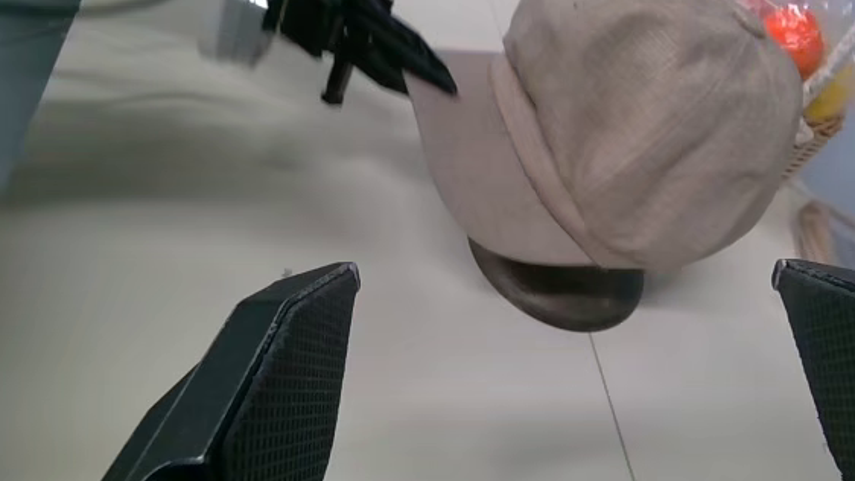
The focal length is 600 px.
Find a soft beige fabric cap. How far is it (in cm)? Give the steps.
Pixel: (627, 136)
Edges: (475, 238), (753, 15)
Size in the image = √((753 - 475)² + (238 - 15)²) = 356 px
True size ≈ 21.4 cm
Distance = focal length · true size / size in the image = 600 · 21.4 / 356 = 36.1 cm
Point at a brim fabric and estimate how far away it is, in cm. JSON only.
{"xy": [484, 187], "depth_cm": 38.1}
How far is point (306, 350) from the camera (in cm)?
7.8
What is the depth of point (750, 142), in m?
0.345
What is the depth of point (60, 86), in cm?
40.7
